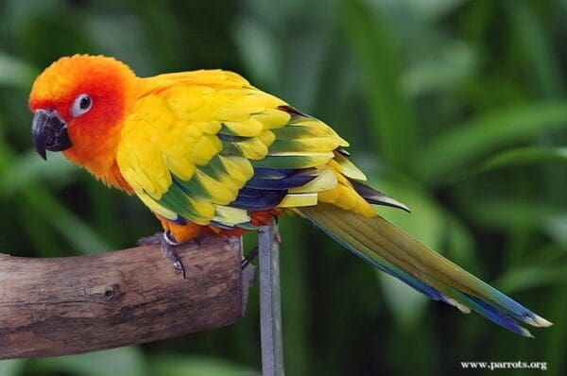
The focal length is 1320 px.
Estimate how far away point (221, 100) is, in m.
0.690
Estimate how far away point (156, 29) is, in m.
0.965
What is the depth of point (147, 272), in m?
0.705
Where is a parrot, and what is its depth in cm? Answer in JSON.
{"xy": [236, 168], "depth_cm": 67.8}
